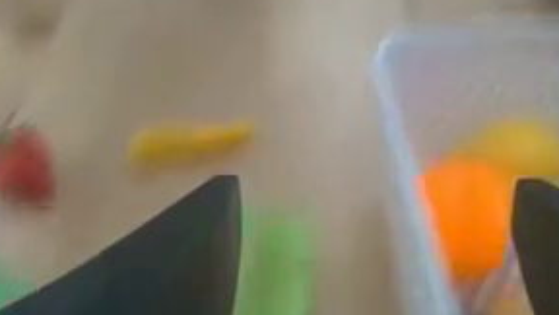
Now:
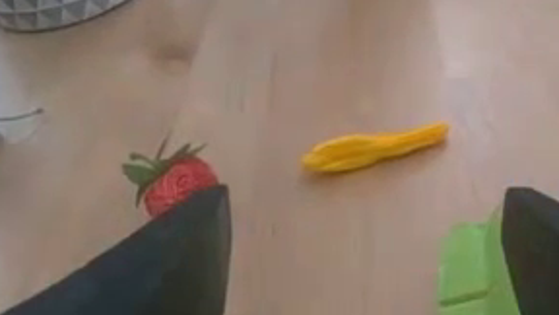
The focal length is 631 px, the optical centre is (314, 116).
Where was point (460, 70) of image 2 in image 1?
[281, 78]
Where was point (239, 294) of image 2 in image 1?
[56, 253]
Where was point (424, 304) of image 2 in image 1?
hidden
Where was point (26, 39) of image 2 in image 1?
out of view
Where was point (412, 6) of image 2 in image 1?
[256, 11]
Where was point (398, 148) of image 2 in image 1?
[210, 142]
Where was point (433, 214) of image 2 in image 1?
hidden
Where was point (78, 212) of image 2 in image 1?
out of view
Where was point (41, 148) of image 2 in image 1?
out of view
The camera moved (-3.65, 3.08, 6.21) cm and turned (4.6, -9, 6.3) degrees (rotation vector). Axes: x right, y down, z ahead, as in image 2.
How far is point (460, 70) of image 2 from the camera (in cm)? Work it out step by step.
Same point in image 1: (281, 78)
Lens distortion: small
With the camera's turn undone = (281, 78) rotated by (-4.6, 9, -6.3) degrees = (379, 127)
Disparity in x = 379 − 460 = -81 px
Pixels from centre = 379 − 314 = 65 px
Depth = (focal length × move right − pixels from centre × move ahead) ÷ disparity = (631 × (-3.65) − 65 × 6.21) ÷ (-81) = (-2303.15 − 403.65) ÷ (-81) = -2706.8 ÷ (-81) = 33.4 cm
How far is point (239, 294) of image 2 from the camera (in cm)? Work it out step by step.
Same point in image 1: (56, 253)
Lens distortion: small
With the camera's turn undone = (56, 253) rotated by (-4.6, 9, -6.3) degrees = (180, 321)
Disparity in x = 180 − 239 = -59 px
Pixels from centre = 180 − 314 = -134 px
Depth = (focal length × move right − pixels from centre × move ahead) ÷ disparity = (631 × (-3.65) − (-134) × 6.21) ÷ (-59) = (-2303.15 − (-832.14)) ÷ (-59) = -1471.01 ÷ (-59) = 24.9 cm
